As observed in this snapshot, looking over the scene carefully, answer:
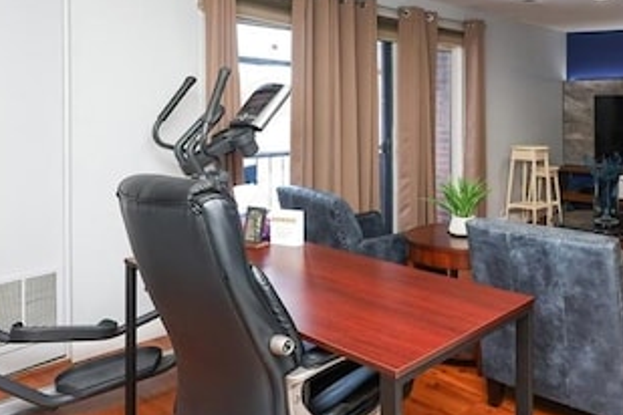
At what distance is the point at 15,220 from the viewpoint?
3246 millimetres

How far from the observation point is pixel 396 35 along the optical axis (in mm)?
4674

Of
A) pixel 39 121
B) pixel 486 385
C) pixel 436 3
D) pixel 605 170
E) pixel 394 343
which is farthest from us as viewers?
pixel 436 3

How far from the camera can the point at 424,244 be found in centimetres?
339

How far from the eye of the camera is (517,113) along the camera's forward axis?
6.00m

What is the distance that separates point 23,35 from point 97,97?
1.42ft

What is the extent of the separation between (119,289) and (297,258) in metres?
1.55

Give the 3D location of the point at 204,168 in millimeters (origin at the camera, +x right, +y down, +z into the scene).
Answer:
(-516, -213, 3196)

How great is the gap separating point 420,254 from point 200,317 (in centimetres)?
208

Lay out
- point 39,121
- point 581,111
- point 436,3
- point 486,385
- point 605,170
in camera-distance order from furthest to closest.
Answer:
point 581,111 > point 436,3 > point 605,170 > point 39,121 > point 486,385

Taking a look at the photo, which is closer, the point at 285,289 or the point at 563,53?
the point at 285,289

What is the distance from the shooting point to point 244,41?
4.29 m

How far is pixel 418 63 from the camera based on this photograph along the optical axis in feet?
15.6

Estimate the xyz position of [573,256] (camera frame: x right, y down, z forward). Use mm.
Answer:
(977, 190, 2122)

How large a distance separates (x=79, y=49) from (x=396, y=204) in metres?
2.59

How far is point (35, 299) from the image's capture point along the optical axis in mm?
3355

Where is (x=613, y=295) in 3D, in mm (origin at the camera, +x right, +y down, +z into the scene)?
(1097, 325, 2055)

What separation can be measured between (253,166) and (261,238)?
2.17 metres

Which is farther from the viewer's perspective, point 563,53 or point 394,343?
point 563,53

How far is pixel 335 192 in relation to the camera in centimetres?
422

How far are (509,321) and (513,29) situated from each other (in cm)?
501

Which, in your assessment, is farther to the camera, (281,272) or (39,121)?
(39,121)

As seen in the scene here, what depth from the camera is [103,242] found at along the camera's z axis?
137 inches
